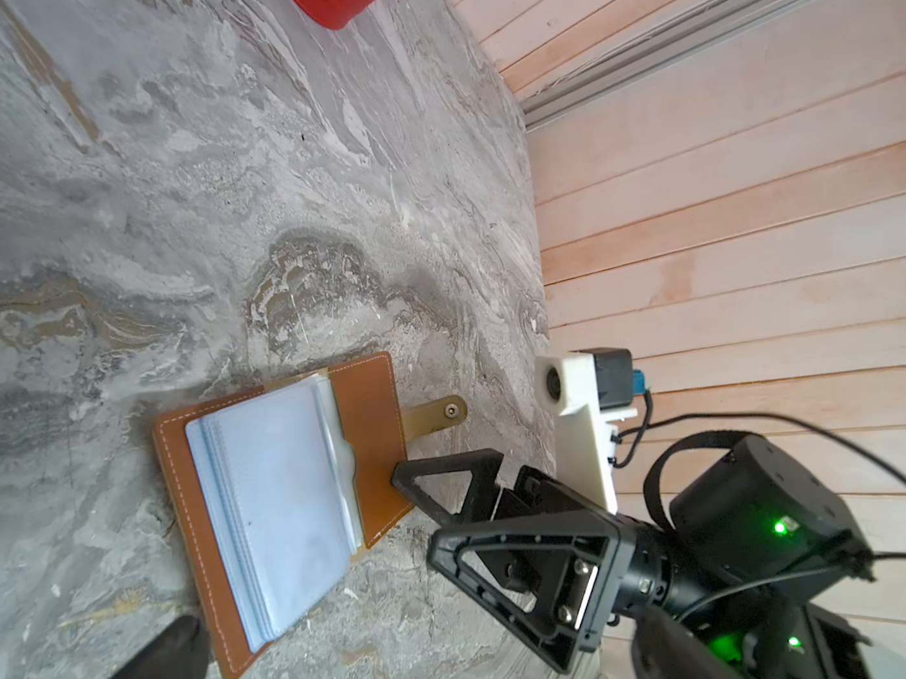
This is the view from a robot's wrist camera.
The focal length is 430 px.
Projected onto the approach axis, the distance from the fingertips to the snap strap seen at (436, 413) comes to 204 mm.
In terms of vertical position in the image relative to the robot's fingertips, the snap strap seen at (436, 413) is further up.
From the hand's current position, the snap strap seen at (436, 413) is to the right.
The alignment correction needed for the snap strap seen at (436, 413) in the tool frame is 18 mm to the right and 65 mm down.
